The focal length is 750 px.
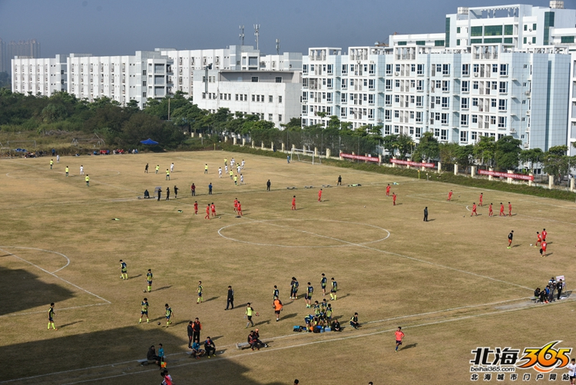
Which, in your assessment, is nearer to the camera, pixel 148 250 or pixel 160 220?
pixel 148 250

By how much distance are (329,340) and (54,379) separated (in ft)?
43.8

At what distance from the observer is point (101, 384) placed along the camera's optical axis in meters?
31.9

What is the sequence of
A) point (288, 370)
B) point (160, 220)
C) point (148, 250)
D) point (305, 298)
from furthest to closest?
point (160, 220) → point (148, 250) → point (305, 298) → point (288, 370)

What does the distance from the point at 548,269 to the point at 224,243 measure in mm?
24100

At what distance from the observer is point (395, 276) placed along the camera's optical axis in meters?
49.8

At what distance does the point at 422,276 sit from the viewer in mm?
49906

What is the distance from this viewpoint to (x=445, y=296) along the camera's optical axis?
45.5 metres

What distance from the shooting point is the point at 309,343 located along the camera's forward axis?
3741 cm

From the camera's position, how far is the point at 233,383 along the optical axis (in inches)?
1259

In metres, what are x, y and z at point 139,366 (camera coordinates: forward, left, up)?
(34.16, 6.73, -7.86)

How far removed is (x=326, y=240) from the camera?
199 feet

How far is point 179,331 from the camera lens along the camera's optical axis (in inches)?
1534

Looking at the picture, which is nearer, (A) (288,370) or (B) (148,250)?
(A) (288,370)

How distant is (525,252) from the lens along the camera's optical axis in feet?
187

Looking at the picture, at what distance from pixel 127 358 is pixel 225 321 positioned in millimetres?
6894

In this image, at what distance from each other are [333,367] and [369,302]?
431 inches

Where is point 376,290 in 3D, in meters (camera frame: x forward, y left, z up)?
(46.56, -5.48, -6.02)

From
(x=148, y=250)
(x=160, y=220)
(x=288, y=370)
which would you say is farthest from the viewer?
(x=160, y=220)

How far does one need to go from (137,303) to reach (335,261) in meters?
15.8

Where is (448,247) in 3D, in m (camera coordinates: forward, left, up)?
(58.75, -12.53, -4.25)

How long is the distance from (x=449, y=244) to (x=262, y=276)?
58.0ft
